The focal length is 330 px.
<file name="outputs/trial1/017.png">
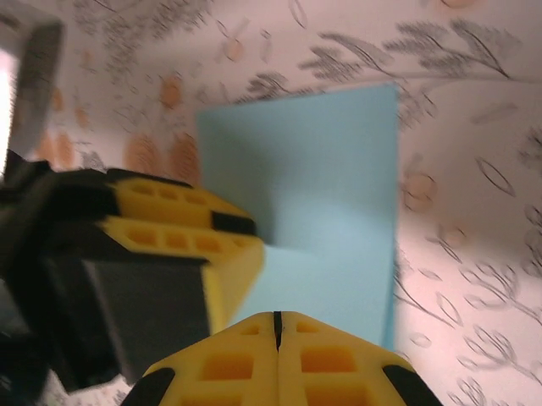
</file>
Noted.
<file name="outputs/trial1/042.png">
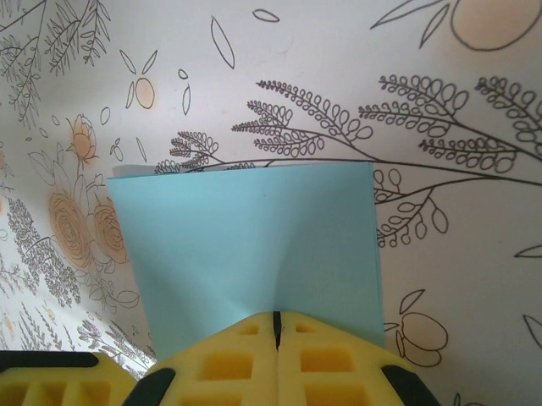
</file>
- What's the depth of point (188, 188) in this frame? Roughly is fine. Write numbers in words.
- ten centimetres
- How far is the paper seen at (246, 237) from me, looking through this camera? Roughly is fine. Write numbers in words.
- nine centimetres
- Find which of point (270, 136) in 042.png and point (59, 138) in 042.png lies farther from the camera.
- point (59, 138) in 042.png
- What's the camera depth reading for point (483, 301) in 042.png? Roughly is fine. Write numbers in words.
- six centimetres
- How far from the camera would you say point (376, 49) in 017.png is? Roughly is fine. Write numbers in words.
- eleven centimetres
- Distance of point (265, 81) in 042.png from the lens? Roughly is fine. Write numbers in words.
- eight centimetres
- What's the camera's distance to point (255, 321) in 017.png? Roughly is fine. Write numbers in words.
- eight centimetres
